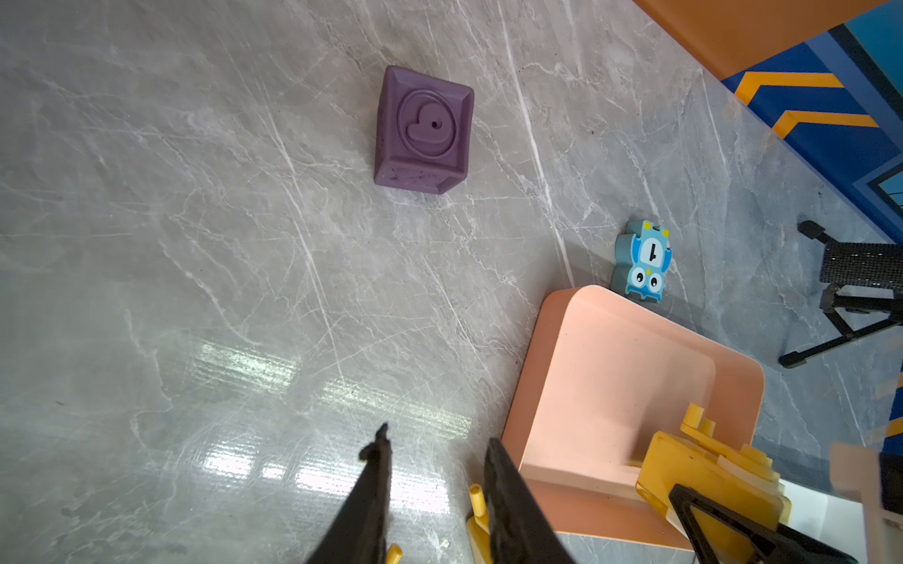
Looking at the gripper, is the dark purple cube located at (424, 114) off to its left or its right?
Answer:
left
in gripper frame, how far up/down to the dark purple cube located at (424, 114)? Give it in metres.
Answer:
up: 0.084
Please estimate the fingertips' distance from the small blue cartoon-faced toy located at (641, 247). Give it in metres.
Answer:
0.289
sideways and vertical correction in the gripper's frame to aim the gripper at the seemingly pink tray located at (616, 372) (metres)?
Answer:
right: 0.175, down: 0.135
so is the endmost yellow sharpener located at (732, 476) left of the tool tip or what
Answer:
No.
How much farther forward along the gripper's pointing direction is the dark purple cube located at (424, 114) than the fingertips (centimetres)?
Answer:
15.5
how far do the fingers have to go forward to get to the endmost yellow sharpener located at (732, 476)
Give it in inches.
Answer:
3.8
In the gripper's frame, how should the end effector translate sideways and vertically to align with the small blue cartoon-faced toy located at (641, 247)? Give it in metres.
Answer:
right: 0.189, down: 0.024
